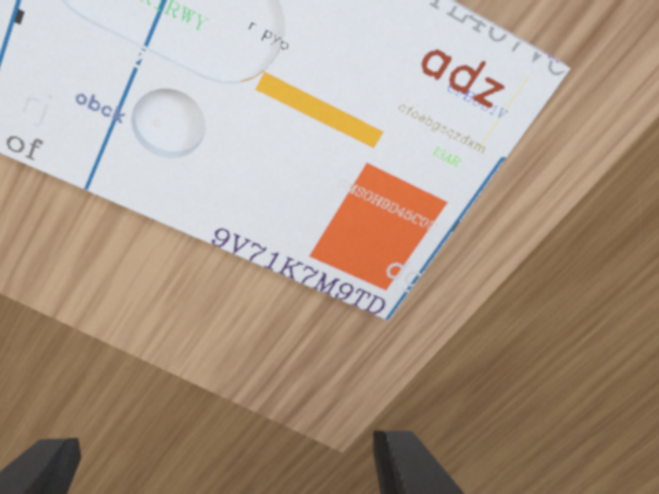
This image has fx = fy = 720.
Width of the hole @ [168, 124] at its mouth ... 2.8 cm
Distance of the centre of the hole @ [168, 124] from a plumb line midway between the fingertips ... 3.7 cm
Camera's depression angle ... 59 degrees
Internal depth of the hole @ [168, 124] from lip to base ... 0.7 cm
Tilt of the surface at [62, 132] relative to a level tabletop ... 0 degrees
